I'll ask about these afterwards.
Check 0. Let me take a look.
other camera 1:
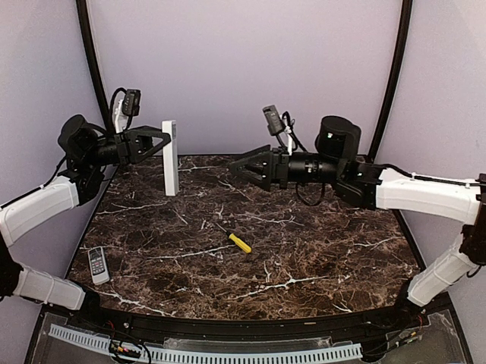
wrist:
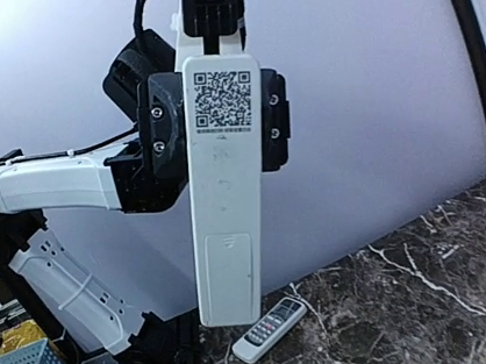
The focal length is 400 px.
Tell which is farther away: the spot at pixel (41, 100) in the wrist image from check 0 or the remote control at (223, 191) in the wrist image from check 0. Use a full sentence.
As for the spot at pixel (41, 100) in the wrist image from check 0 and the remote control at (223, 191) in the wrist image from check 0, the farther away is the spot at pixel (41, 100) in the wrist image from check 0.

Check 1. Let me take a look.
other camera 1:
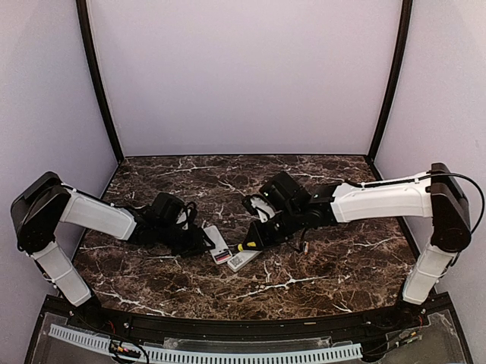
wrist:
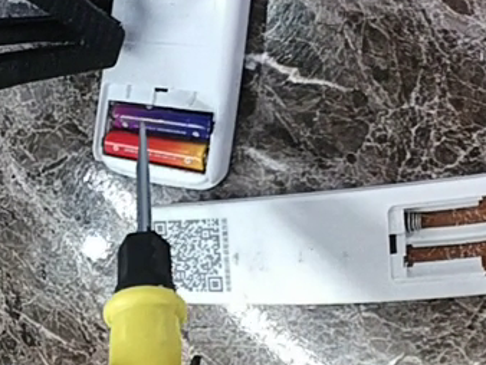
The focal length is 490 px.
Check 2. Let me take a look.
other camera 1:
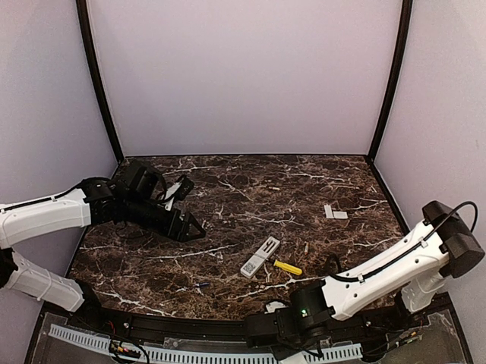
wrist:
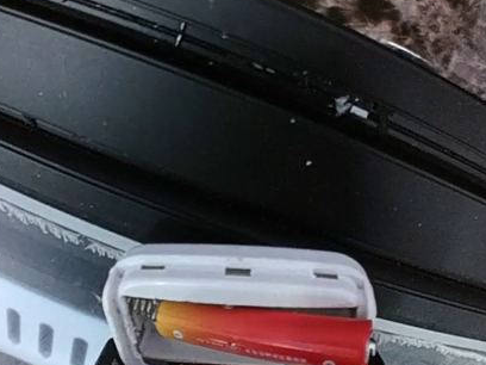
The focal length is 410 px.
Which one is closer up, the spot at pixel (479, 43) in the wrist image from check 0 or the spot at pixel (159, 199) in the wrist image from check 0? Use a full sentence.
Between the spot at pixel (479, 43) in the wrist image from check 0 and the spot at pixel (159, 199) in the wrist image from check 0, the one more in the foreground is the spot at pixel (159, 199) in the wrist image from check 0.

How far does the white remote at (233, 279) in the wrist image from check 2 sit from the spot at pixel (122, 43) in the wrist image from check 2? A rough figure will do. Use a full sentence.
The straight-line distance between the spot at pixel (122, 43) in the wrist image from check 2 and the white remote at (233, 279) in the wrist image from check 2 is 2 inches.

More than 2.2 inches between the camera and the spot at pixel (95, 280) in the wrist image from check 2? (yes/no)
Yes.

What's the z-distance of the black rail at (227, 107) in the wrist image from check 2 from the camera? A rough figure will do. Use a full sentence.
The camera sees the black rail at (227, 107) in the wrist image from check 2 at a depth of 3 inches.

